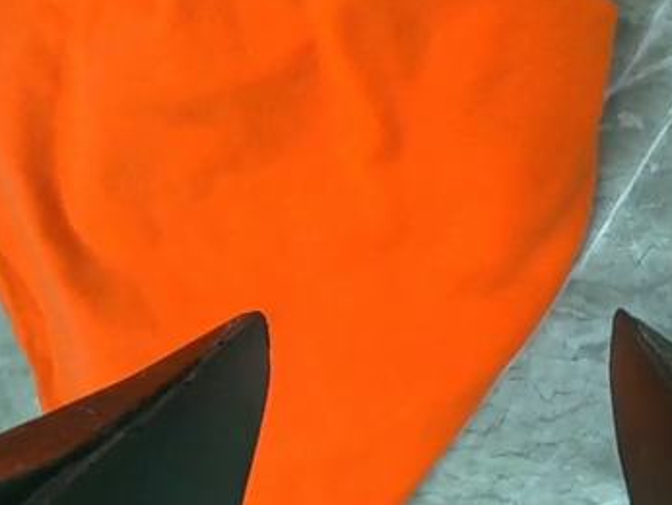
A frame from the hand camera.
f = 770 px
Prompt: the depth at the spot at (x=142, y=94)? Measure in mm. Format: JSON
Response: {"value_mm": 268}

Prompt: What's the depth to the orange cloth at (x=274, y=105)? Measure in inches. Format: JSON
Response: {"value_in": 10.3}

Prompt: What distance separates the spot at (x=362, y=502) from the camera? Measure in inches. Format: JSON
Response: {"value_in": 11.9}

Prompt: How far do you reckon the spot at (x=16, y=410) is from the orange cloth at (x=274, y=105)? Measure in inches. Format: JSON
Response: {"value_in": 7.2}

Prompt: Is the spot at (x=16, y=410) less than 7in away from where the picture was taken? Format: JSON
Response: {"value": false}

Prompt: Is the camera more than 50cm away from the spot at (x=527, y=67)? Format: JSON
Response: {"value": false}

